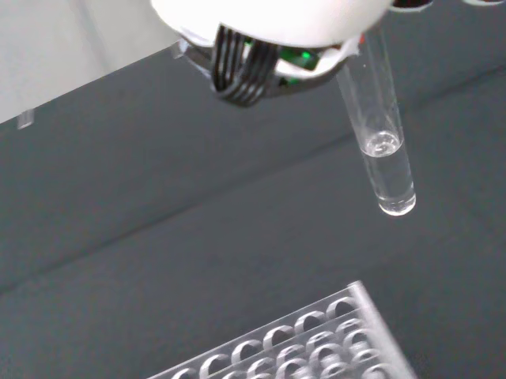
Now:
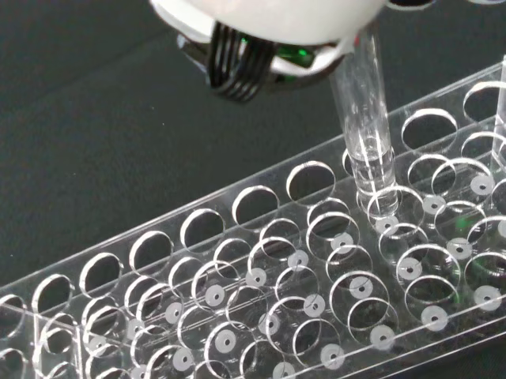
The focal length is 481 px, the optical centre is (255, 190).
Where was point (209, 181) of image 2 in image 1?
[185, 337]
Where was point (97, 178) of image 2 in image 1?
[104, 332]
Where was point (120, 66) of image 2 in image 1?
[123, 244]
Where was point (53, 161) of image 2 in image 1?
[70, 317]
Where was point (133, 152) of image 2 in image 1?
[131, 313]
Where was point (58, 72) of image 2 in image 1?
[76, 245]
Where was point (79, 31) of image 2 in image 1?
[93, 214]
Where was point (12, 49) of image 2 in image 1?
[38, 223]
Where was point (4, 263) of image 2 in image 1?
out of view
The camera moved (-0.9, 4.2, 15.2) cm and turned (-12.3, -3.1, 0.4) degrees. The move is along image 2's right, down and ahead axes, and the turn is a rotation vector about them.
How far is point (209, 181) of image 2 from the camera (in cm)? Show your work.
In image 1: (185, 337)
Lens distortion: small
Corrected for the turn = (185, 337) rotated by (12.3, 3.1, -0.4) degrees = (214, 229)
Parallax in y = 229 - 181 = 48 px
Pixels from centre = 229 - 190 = 39 px
Depth = (focal length * move down - pixels from centre * move ahead) / parallax = (481 * 4.2 - 39 * 15.2) / 48 = (2020.2 - 592.8) / 48 = 1427.4 / 48 = 29.7 cm
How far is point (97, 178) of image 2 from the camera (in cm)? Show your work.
In image 1: (104, 332)
Lens distortion: small
Corrected for the turn = (104, 332) rotated by (12.3, 3.1, -0.4) degrees = (138, 224)
Parallax in y = 224 - 178 = 46 px
Pixels from centre = 224 - 190 = 34 px
Depth = (focal length * move down - pixels from centre * move ahead) / parallax = (481 * 4.2 - 34 * 15.2) / 46 = (2020.2 - 516.8) / 46 = 1503.4 / 46 = 32.7 cm
